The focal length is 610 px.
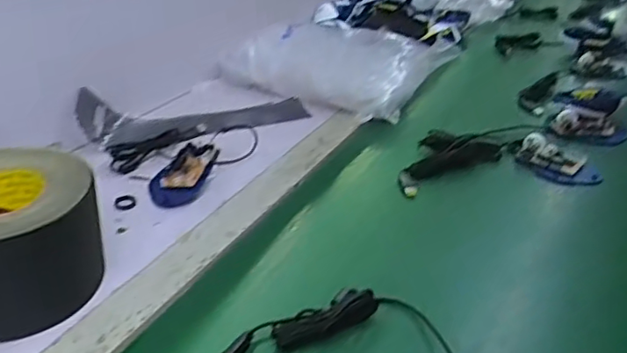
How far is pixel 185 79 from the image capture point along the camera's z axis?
1.027m

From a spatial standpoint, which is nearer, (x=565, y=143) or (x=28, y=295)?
(x=28, y=295)

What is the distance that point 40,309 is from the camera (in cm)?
50.1

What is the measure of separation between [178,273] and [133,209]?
134mm

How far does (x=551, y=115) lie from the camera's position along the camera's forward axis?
103.4cm

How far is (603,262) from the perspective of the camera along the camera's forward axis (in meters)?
0.783

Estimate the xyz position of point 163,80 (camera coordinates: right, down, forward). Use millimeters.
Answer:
(-251, -161, 1016)

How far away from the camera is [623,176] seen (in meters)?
0.827

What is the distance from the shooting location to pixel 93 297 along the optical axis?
0.553m

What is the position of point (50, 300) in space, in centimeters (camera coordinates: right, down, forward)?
(-21.8, 10.3, 50.3)

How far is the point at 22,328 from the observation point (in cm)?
50.4

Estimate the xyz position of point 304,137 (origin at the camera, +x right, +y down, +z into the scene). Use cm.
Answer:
(-1.4, -5.7, 88.8)

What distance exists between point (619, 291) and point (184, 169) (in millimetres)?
551

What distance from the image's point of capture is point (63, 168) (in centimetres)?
55.7

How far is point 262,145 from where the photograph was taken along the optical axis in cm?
84.4

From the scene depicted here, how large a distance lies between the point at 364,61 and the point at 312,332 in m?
0.634

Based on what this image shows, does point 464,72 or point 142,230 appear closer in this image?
point 142,230

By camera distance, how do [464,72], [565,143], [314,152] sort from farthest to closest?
[464,72] > [565,143] > [314,152]

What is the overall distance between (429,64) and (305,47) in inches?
9.14

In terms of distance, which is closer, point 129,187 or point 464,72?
point 129,187

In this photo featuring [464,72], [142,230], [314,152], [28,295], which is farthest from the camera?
[464,72]

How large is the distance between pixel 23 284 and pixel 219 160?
1.053 feet

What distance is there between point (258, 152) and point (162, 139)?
0.420ft
